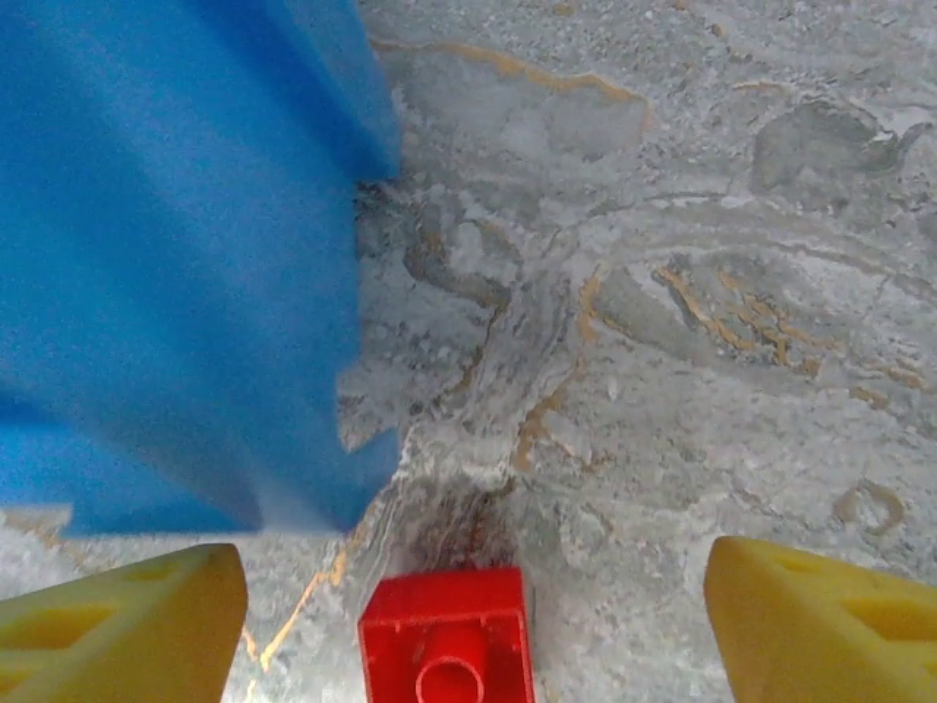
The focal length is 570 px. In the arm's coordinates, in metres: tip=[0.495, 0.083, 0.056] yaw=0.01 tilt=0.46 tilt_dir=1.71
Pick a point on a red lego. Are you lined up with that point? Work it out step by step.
Red lego: pixel (444, 633)
Going straight down, the gripper lands at: (485, 511)
Error right in the image ≈ -0.007 m
Error up in the image ≈ -0.018 m
Image right, in the arm's axes = (cos(yaw), sin(yaw)) = (cos(0.01), sin(0.01)) = (1.000, 0.010)
Image up, in the arm's axes = (-sin(yaw), cos(yaw)) = (-0.010, 1.000)
Move = error right · image right + error up · image up = -0.007 · (1.000, 0.010) + (-0.018) · (-0.010, 1.000) = (-0.007, -0.018) m
Goal = tip + move = (0.495, 0.083) + (-0.007, -0.018) = (0.488, 0.065) m
Length of the move = √((-0.007)² + (-0.018)²) = 0.019 m
Lined up (within 0.02 m)? 0.019 < 0.02, so yes
